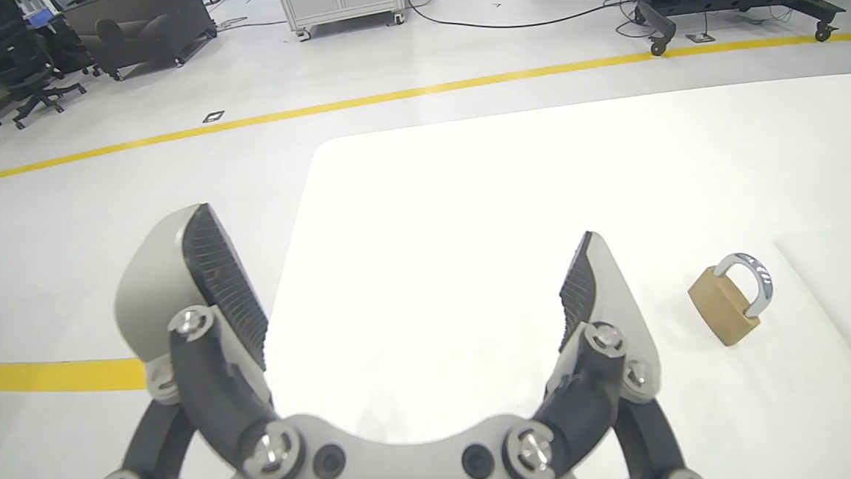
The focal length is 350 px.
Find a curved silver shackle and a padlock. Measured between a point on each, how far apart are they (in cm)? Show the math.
Curved silver shackle: at (740, 258), depth ≈ 20.6 cm
Padlock: at (717, 299), depth ≈ 22.6 cm
Offset across the image ≈ 2.9 cm
Depth offset = 22.6 − 20.6 = 2.0 cm
Distance = √(offset across the image² + depth offset²) = √(2.9² + 2.0²) = 3.5 cm
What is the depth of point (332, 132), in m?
1.81
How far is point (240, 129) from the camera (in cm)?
200.2
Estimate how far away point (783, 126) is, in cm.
35.6
